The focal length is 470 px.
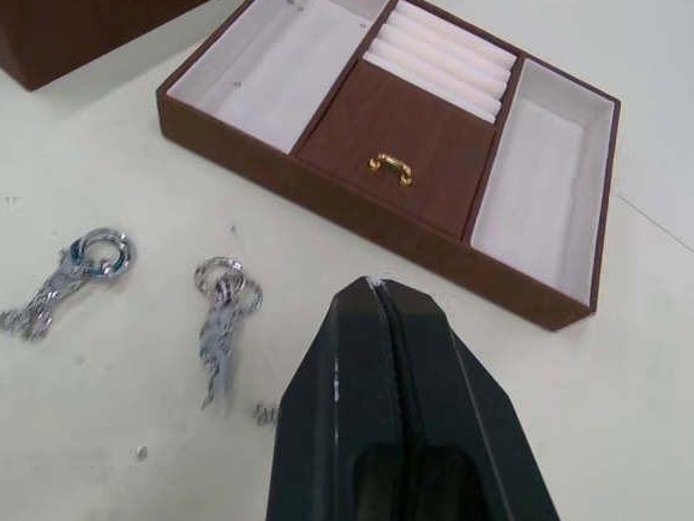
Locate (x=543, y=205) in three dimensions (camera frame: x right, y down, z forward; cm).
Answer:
(10.4, -2.9, 24.9)

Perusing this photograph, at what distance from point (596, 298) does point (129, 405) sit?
19.0cm

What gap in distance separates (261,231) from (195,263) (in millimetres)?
32

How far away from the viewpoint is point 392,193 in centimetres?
19.8

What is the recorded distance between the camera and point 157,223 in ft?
0.629

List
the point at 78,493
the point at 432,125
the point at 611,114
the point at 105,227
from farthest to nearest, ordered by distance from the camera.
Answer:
the point at 611,114
the point at 432,125
the point at 105,227
the point at 78,493

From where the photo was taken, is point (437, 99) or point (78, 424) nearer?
point (78, 424)

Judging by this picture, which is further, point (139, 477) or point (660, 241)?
point (660, 241)

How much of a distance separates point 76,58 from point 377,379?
0.227 m

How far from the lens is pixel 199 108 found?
0.716ft

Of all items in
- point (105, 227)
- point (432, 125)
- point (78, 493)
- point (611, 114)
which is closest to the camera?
point (78, 493)

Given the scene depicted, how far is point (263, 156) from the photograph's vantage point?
0.201 m

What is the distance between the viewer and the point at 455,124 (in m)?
0.225

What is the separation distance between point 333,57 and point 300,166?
10.1 centimetres

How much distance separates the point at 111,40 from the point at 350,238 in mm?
151

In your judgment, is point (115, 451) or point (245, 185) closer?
point (115, 451)

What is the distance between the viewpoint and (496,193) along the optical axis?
0.245 m

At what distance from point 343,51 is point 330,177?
4.39 inches

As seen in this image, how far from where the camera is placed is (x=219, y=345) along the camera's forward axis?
17.5 cm

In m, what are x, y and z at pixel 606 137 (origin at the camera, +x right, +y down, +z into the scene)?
(0.142, -0.067, 0.255)

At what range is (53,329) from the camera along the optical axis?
16.4 centimetres

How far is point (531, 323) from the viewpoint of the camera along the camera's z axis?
0.719 ft

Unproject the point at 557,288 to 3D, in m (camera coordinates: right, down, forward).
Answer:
(0.100, 0.013, 0.223)
